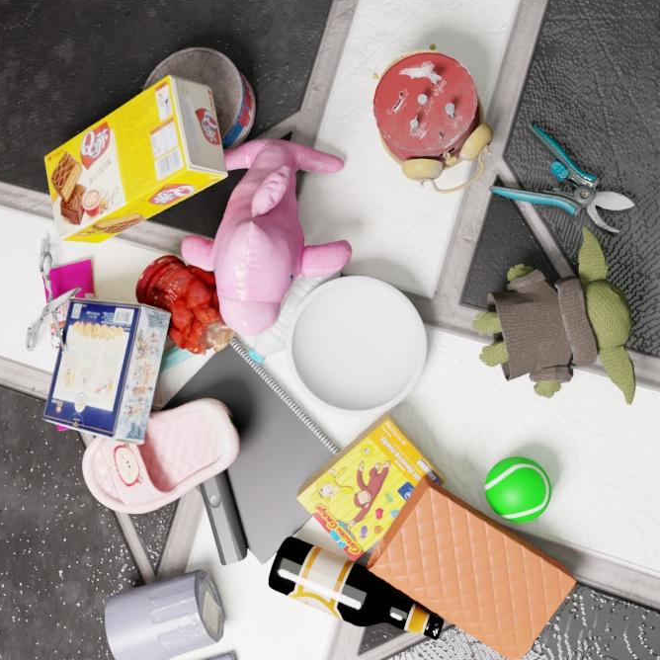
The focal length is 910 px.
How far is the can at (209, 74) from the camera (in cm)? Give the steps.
Opposite edges: (154, 67), (247, 137)
Physical span ~ 13.6 cm
Span in the image = sqrt((247 - 154)**2 + (137 - 67)**2) = 116 px
Depth = focal length * physical span / span in the image = 910 * 13.6 / 116 = 106.7 cm
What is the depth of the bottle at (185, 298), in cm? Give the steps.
Opposite edges: (153, 260), (225, 346)
Physical span ~ 12.5 cm
Span in the image = sqrt((225 - 153)**2 + (346 - 260)**2) = 112 px
Depth = focal length * physical span / span in the image = 910 * 12.5 / 112 = 101.6 cm
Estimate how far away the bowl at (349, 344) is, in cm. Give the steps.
Opposite edges: (288, 342), (427, 342)
Physical span ~ 15.0 cm
Span in the image = 427 - 288 = 139 px
Depth = focal length * physical span / span in the image = 910 * 15.0 / 139 = 98.2 cm
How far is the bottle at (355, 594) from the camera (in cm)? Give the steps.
Opposite edges: (274, 558), (442, 630)
Physical span ~ 18.9 cm
Span in the image = sqrt((442 - 274)**2 + (630 - 558)**2) = 183 px
Depth = focal length * physical span / span in the image = 910 * 18.9 / 183 = 94.0 cm
